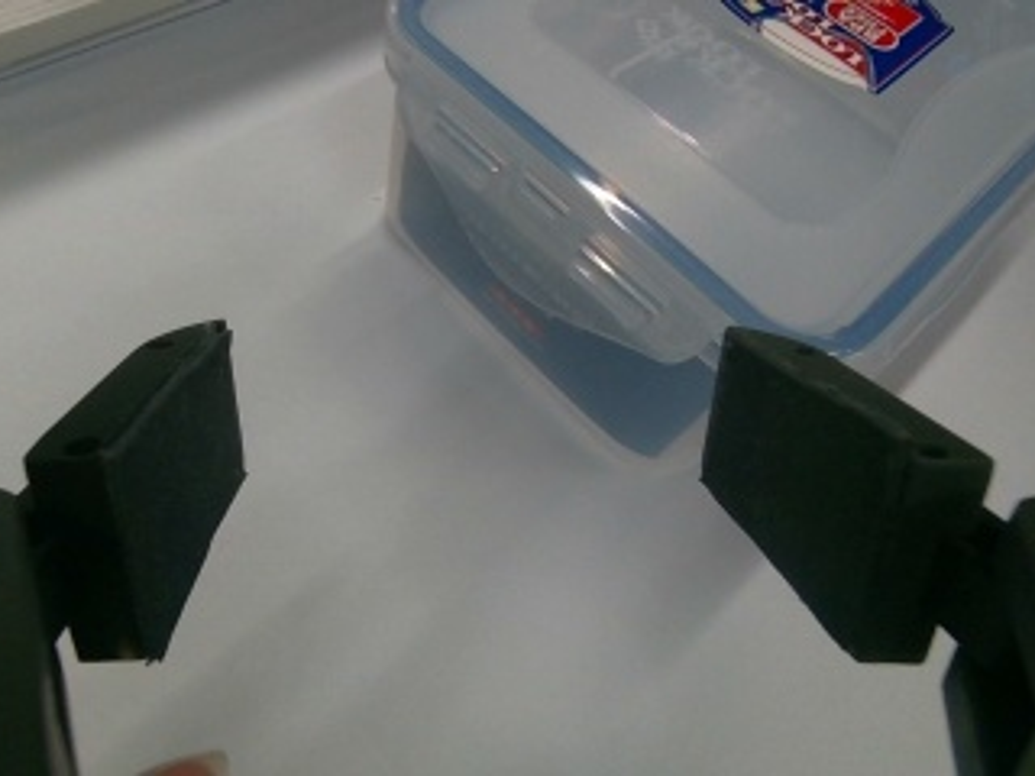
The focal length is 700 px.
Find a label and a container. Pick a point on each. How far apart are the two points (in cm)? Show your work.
Label: at (858, 40), depth ≈ 15.9 cm
Container: at (690, 166), depth ≈ 14.0 cm
Offset in the image plane ≈ 5.8 cm
Depth offset = 15.9 − 14.0 = 1.9 cm
Total distance = √(offset in the image plane² + depth offset²) = √(5.8² + 1.9²) = 6.1 cm
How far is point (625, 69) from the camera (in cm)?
15.0
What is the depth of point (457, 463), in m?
0.174
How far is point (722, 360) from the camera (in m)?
0.102
